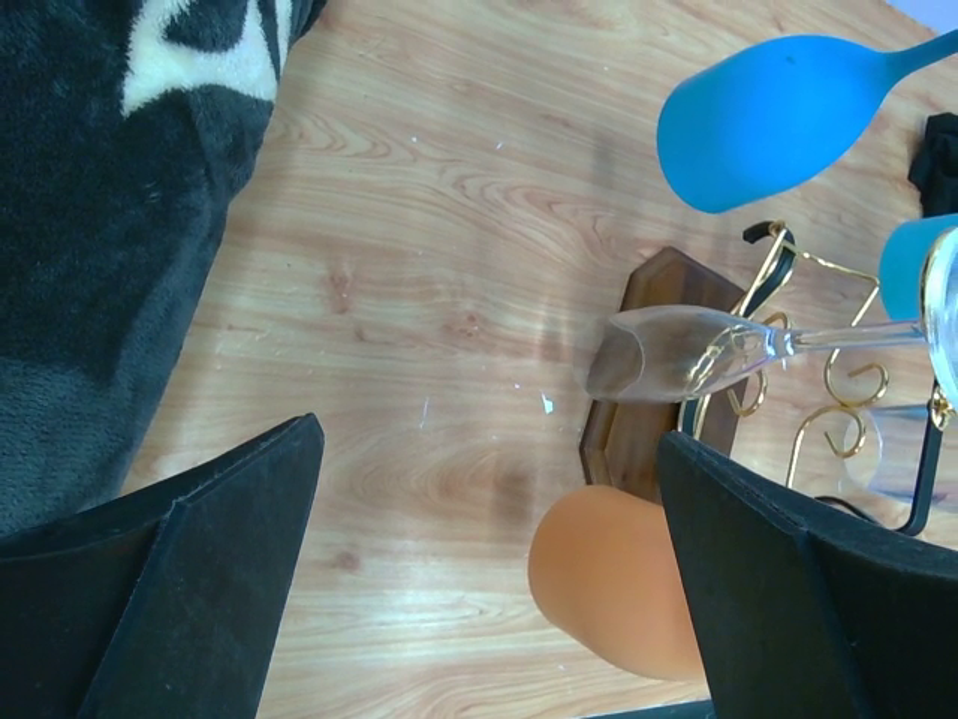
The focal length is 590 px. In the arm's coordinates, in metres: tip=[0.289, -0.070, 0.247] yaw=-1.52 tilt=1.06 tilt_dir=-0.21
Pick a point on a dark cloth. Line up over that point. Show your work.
Dark cloth: at (130, 128)
Where the gripper would land: (332, 435)
Error right in the image ≈ -0.094 m
Error up in the image ≈ 0.087 m
Image right, in the arm's axes = (cos(yaw), sin(yaw)) = (cos(-1.52), sin(-1.52)) = (0.051, -0.999)
Image up, in the arm's axes = (-sin(yaw), cos(yaw)) = (0.999, 0.051)
Move = error right × image right + error up × image up = -0.094 × (0.051, -0.999) + 0.087 × (0.999, 0.051) = (0.082, 0.098) m
Goal = tip + move = (0.289, -0.070) + (0.082, 0.098) = (0.371, 0.028) m
Length of the move = √(0.082² + 0.098²) = 0.128 m
Lined up to begin with (within 0.02 m)? 0.128 ≥ 0.02, so no
